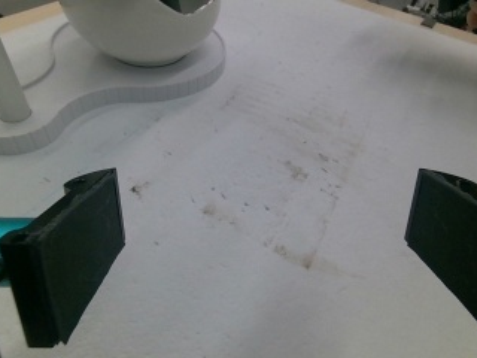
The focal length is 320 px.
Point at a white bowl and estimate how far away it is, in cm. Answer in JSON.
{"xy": [139, 32], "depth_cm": 24.6}
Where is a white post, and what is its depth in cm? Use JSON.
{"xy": [12, 109], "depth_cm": 22.0}
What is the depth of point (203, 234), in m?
0.197
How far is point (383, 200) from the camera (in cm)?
23.7
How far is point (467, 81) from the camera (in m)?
0.393
